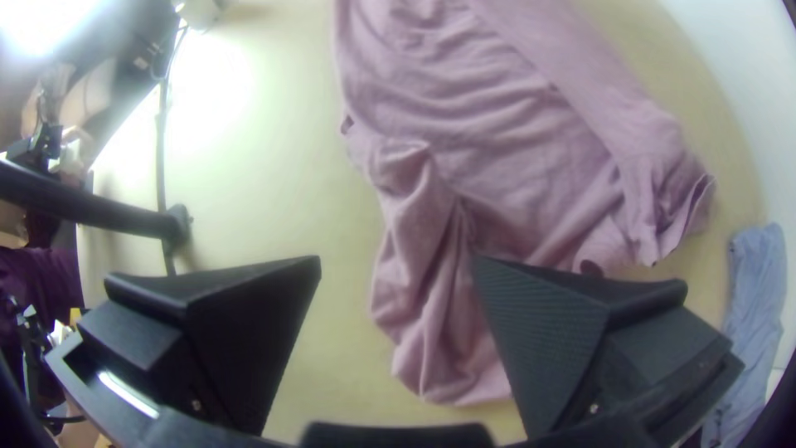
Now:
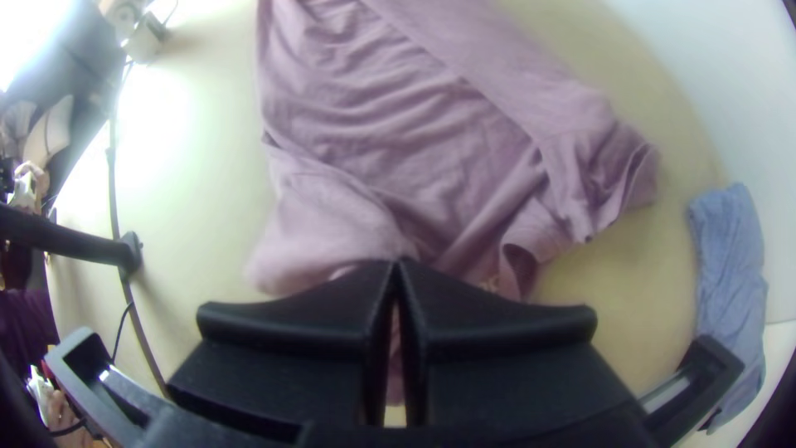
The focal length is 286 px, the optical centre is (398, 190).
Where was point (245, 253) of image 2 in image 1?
[315, 240]
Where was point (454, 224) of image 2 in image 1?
[534, 233]
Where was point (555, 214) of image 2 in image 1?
[626, 235]
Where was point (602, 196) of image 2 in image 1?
[665, 222]
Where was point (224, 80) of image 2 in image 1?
[296, 54]
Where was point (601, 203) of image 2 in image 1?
[664, 229]
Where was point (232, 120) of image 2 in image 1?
[306, 97]
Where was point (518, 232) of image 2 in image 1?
[594, 249]
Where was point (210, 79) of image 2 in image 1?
[279, 50]
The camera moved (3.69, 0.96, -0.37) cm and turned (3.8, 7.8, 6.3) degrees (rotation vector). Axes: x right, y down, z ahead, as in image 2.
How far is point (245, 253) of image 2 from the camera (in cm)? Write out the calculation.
Same point in image 1: (315, 240)
Lens distortion: too large to triangulate
Estimated depth ≈ 20.3 cm
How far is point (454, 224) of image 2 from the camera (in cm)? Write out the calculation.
Same point in image 1: (534, 233)
Lens distortion: too large to triangulate
Estimated depth ≈ 20.5 cm
